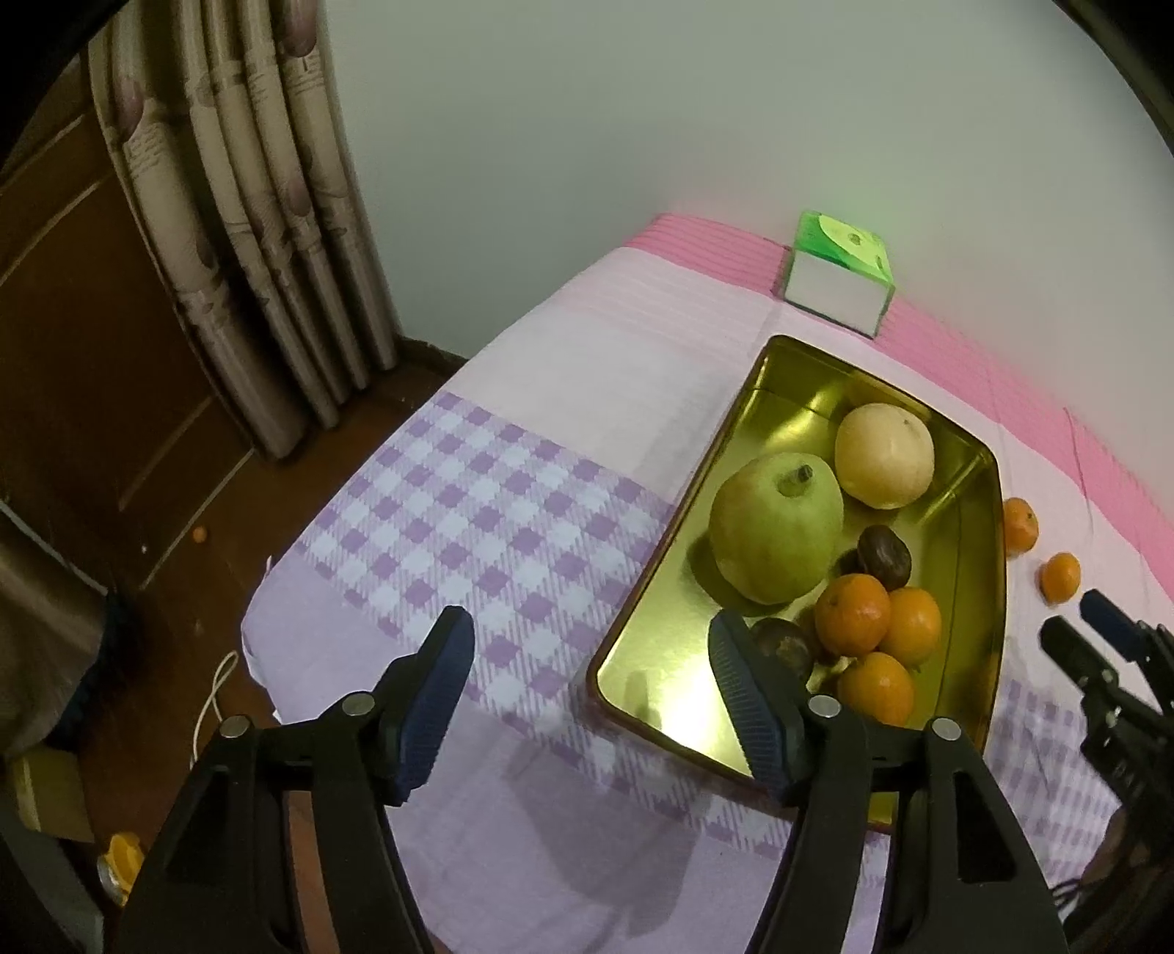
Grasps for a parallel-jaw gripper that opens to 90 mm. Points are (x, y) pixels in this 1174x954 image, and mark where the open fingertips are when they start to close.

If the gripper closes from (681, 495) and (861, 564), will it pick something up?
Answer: No

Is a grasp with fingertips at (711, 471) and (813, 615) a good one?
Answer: No

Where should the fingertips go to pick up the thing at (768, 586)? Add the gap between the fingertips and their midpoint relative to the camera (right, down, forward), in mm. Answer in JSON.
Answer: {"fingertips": [[740, 451], [810, 627]], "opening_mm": 89, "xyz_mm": [81, 15, 184]}

